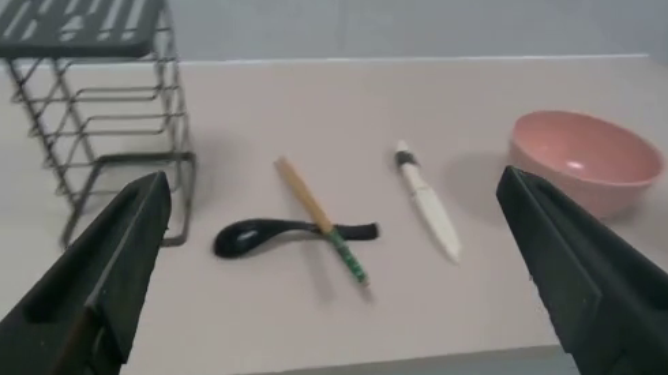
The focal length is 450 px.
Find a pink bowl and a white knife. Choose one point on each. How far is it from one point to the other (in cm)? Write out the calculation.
Pink bowl: at (586, 158), depth ≈ 52.5 cm
White knife: at (428, 199), depth ≈ 48.6 cm
Gap across the image ≈ 20.7 cm
Depth gap = 52.5 - 48.6 = 3.9 cm
Straight-line distance = √(gap across the image² + depth gap²) = √(20.7² + 3.9²) = 21.1 cm
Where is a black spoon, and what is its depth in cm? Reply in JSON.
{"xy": [241, 237], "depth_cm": 40.6}
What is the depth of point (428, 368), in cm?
34.5
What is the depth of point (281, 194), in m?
0.494
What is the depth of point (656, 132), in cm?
67.0
